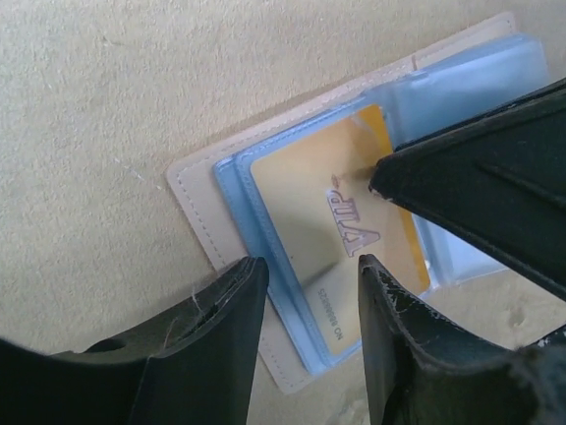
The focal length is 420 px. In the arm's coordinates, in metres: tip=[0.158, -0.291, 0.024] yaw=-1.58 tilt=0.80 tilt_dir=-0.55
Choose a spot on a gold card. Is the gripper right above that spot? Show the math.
Gold card: at (311, 200)
Where the gripper would land: (296, 255)
Offset right in the picture ≈ 0.006 m
Offset up in the picture ≈ 0.021 m
Picture right, in the arm's axes = (cos(yaw), sin(yaw)) = (cos(-1.58), sin(-1.58)) = (-0.009, -1.000)
Picture up, in the arm's axes = (-sin(yaw), cos(yaw)) = (1.000, -0.009)
Move = offset right × picture right + offset up × picture up = 0.006 × (-0.009, -1.000) + 0.021 × (1.000, -0.009) = (0.021, -0.006) m
Target = tip + move = (0.158, -0.291) + (0.021, -0.006) = (0.179, -0.297) m
Length of the move = √(0.021² + (-0.006)²) = 0.022 m
Lined up (within 0.02 m)? 0.022 ≥ 0.02, so no
